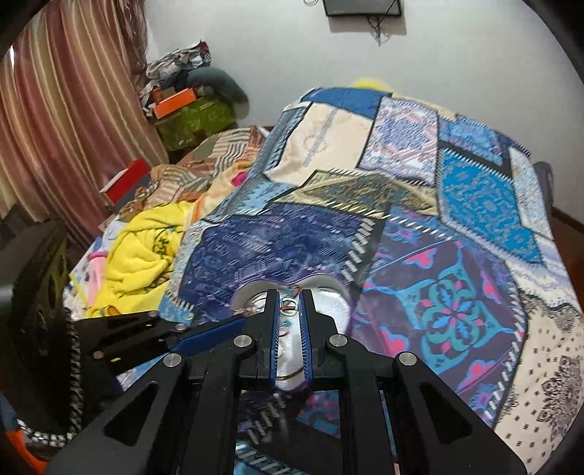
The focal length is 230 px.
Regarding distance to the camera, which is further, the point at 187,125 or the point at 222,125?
the point at 222,125

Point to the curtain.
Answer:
(88, 103)

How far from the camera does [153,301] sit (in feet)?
1.181

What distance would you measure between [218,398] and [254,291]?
0.145 meters

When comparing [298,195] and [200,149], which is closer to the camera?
[298,195]

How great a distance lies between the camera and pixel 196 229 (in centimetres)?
31.8

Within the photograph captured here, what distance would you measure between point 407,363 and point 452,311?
0.473 feet

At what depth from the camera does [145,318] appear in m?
0.127

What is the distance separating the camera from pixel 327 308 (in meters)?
0.176

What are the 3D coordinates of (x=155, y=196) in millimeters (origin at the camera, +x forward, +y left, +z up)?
(730, 484, 168)

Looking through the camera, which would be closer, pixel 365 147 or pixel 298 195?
pixel 298 195

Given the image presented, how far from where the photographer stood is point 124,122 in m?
1.187

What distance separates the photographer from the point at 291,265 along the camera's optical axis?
225 mm

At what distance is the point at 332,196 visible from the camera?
1.021 ft

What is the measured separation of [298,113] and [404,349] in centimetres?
54.4

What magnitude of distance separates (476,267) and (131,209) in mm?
971

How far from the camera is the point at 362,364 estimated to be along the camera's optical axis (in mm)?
62

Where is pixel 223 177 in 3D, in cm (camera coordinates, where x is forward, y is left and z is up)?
(53.4, 15.3, 16.1)
